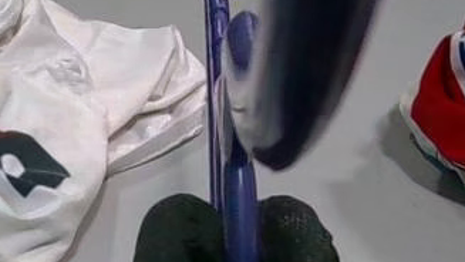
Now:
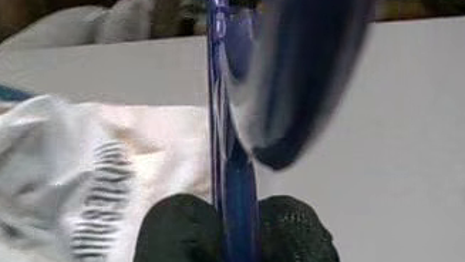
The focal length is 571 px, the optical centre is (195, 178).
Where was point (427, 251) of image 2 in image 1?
[288, 182]
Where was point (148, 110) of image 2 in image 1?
[65, 20]
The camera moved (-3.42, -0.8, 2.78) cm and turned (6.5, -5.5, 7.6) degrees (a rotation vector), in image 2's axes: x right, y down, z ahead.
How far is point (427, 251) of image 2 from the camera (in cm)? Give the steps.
In image 1: (288, 182)
Lens distortion: small
Corrected for the turn = (288, 182) rotated by (-6.5, 5.5, -7.6) degrees = (350, 231)
Disparity in x = 350 − 427 = -77 px
Pixels from centre = 350 − 195 = 155 px
Depth = (focal length × move right − pixels from centre × move ahead) ÷ disparity = (571 × (-3.42) − 155 × 2.78) ÷ (-77) = (-1952.82 − 430.9) ÷ (-77) = -2383.72 ÷ (-77) = 31.0 cm
